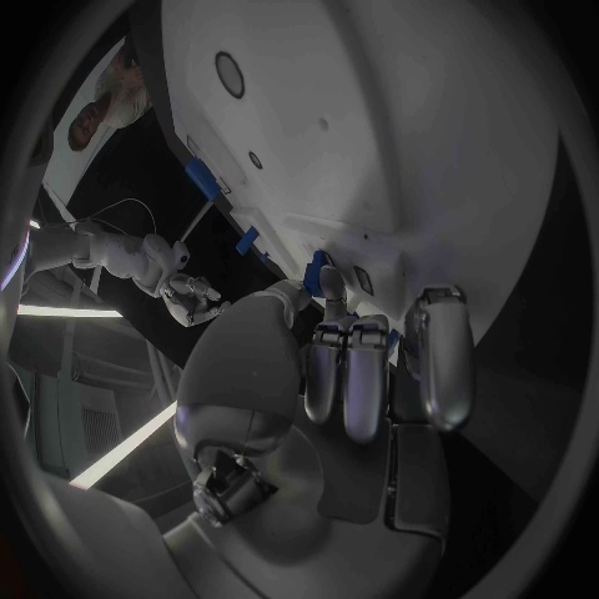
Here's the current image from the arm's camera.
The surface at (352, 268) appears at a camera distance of 113 mm.
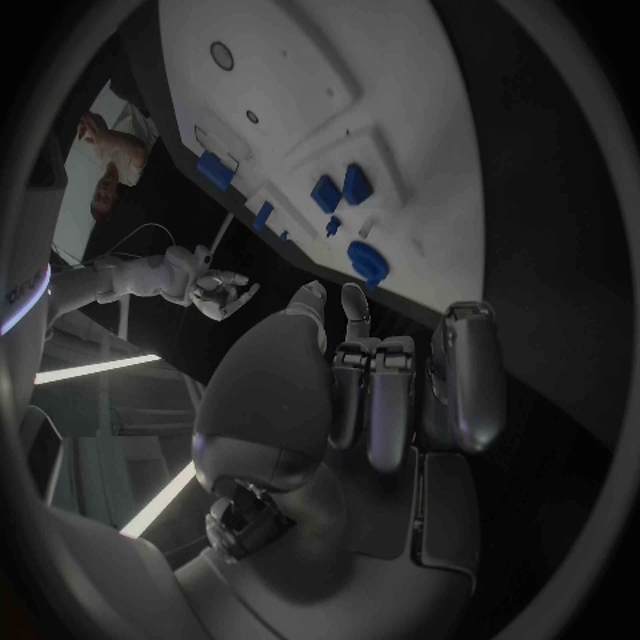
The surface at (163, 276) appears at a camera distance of 308 mm.
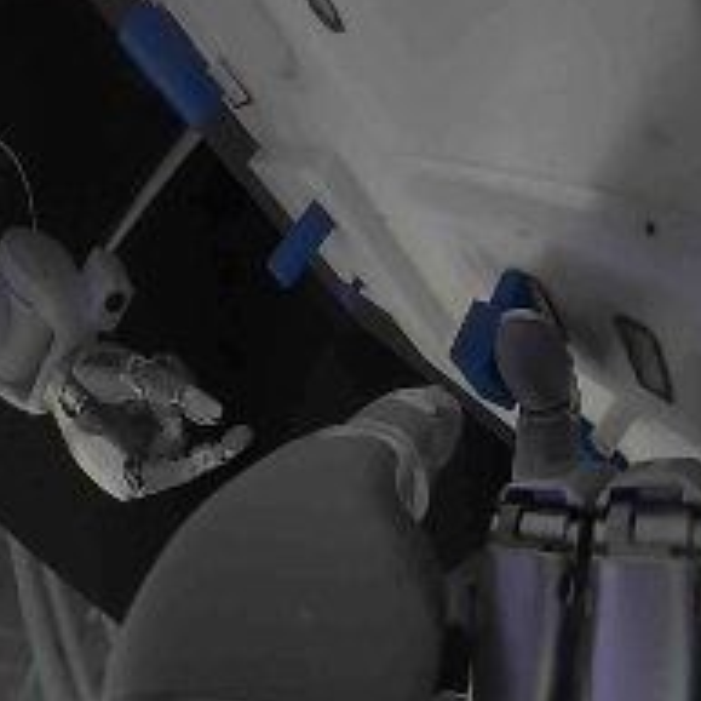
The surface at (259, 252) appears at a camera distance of 1286 mm.
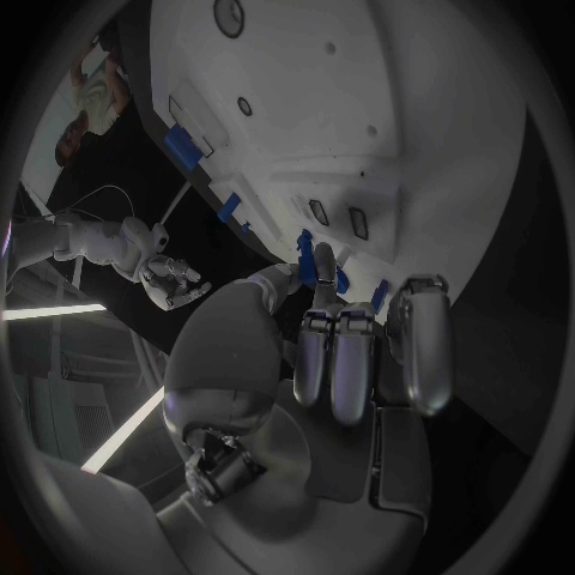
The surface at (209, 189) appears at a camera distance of 394 mm.
